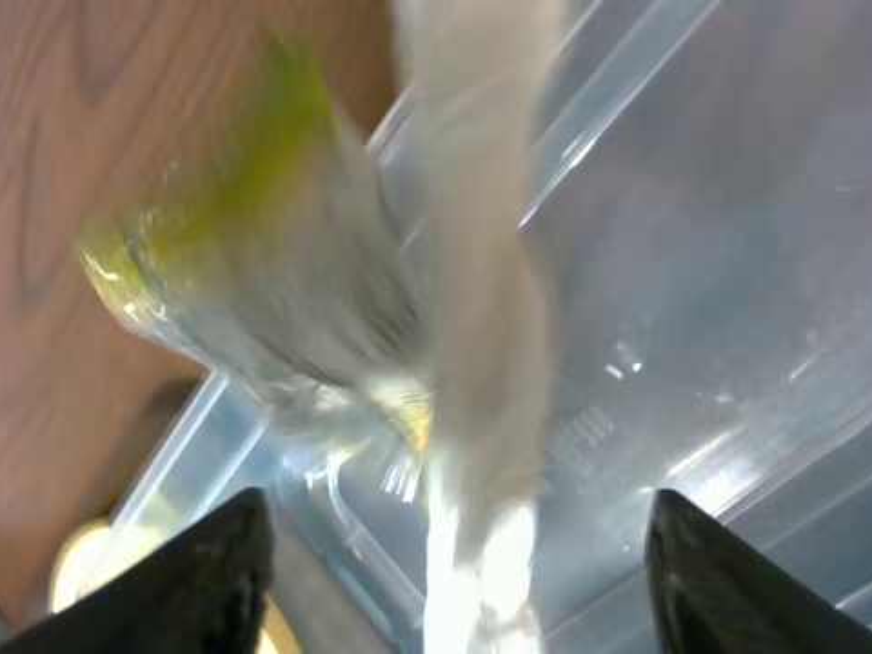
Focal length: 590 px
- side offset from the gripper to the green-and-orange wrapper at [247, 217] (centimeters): left by 9
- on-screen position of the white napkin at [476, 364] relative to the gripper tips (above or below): above
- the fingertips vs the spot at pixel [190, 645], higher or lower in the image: higher
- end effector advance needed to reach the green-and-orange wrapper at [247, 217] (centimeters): 18
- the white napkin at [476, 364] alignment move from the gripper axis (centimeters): right by 1, down by 3
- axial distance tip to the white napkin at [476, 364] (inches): 5
